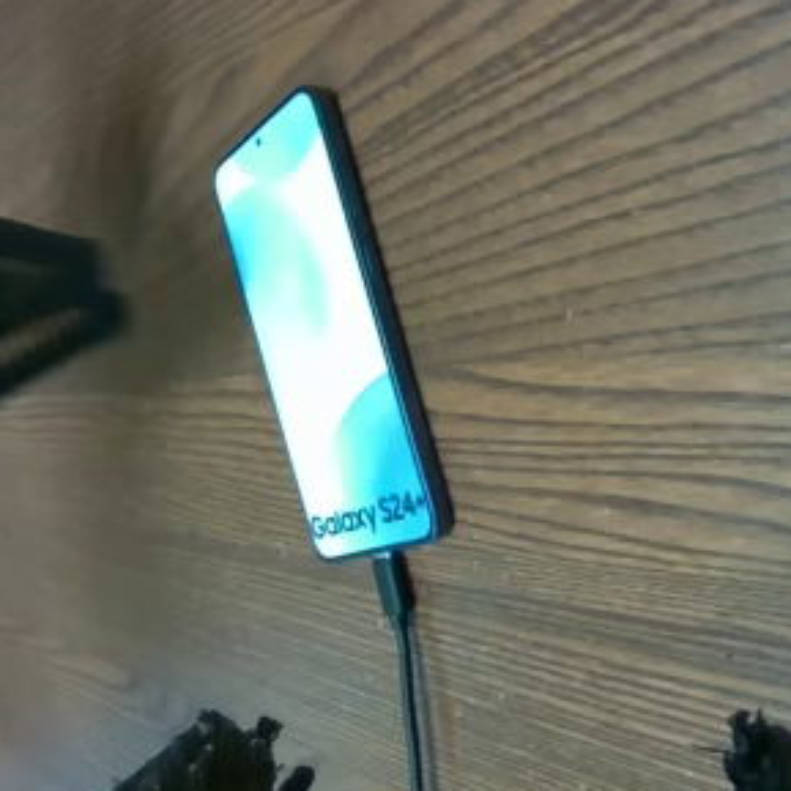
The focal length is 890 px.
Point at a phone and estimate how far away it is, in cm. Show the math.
Position in the image: (348, 409)
Edges: (267, 118), (388, 550)
Apparent span = sqrt((388 - 267)**2 + (550 - 118)**2) = 449 px
Actual span ~ 15.7 cm
Depth = focal length * actual span / apparent span = 890 * 15.7 / 449 = 31.1 cm
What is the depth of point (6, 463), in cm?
58.4
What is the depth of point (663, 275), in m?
0.226
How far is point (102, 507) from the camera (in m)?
0.489
